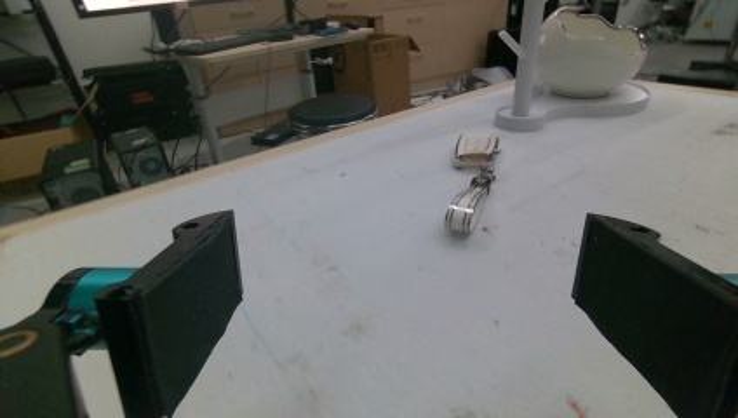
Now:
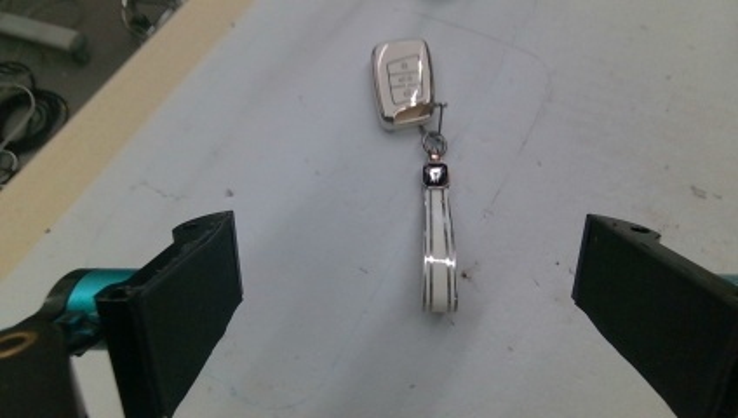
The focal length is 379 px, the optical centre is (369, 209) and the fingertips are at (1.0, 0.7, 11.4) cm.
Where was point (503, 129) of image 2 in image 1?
[540, 179]
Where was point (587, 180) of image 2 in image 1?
[601, 208]
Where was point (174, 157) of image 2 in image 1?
[319, 158]
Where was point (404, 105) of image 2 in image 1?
[472, 151]
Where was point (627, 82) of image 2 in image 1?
[647, 175]
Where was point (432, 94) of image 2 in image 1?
[493, 153]
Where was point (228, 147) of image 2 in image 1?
[353, 159]
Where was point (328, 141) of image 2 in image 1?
[416, 166]
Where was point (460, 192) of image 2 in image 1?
[497, 197]
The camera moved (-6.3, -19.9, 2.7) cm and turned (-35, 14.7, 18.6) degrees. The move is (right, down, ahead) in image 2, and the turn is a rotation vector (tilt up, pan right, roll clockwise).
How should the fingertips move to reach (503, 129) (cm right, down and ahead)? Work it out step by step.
In image 1: (540, 179)
Lens distortion: small
Without the rotation = (540, 179) rotated by (35, -14.7, -18.6) degrees = (401, -142)
Disparity in y = -142 - 129 = -271 px
Pixels from centre = -142 - 209 = -351 px
Depth = (focal length · move down - pixels from centre · move ahead) / disparity = (379 · (-19.9) - (-351) · 2.7) / (-271) = (-7542.1 - (-947.7)) / (-271) = -6594.4 / (-271) = 24.3 cm
Right of the camera = (x - centre x) · depth / focal length = (503 - 369) · 24.3 / 379 = 8.6 cm
Down from the camera = (y - centre y) · depth / focal length = (129 - 209) · 24.3 / 379 = -5.1 cm
Offset = (right, down, depth) - fingertips = (8.6, -5.1, 24.3) - (1.0, 0.7, 11.4) = (7.6, -5.8, 12.9) cm
Between the fingers? no
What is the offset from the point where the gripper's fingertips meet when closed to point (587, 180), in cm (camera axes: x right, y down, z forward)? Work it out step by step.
In image 1: (601, 208)
Lens distortion: small
Without the rotation = (601, 208) rotated by (35, -14.7, -18.6) degrees = (470, -115)
Disparity in y = -115 - 180 = -295 px
Pixels from centre = -115 - 209 = -324 px
Depth = (focal length · move down - pixels from centre · move ahead) / disparity = (379 · (-19.9) - (-324) · 2.7) / (-295) = (-7542.1 - (-874.8)) / (-295) = -6667.3 / (-295) = 22.6 cm
Right of the camera = (x - centre x) · depth / focal length = (587 - 369) · 22.6 / 379 = 13.0 cm
Down from the camera = (y - centre y) · depth / focal length = (180 - 209) · 22.6 / 379 = -1.7 cm
Offset = (right, down, depth) - fingertips = (13.0, -1.7, 22.6) - (1.0, 0.7, 11.4) = (12.0, -2.4, 11.2) cm
Between the fingers? no
